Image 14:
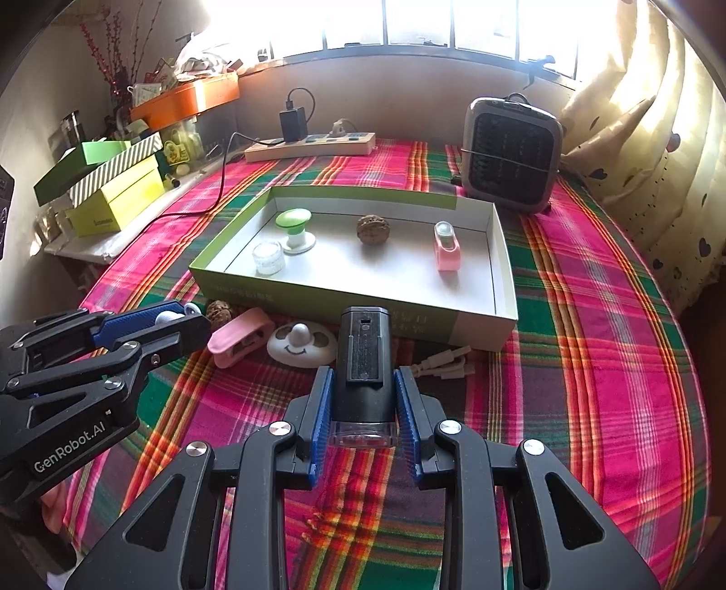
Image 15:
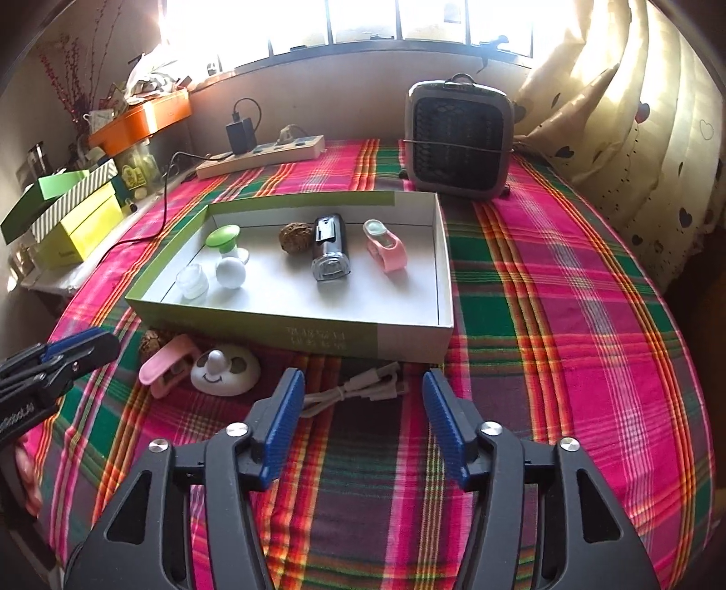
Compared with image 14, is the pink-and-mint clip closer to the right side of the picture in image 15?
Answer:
Yes.
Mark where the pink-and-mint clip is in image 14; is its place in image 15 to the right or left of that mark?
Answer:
Right.
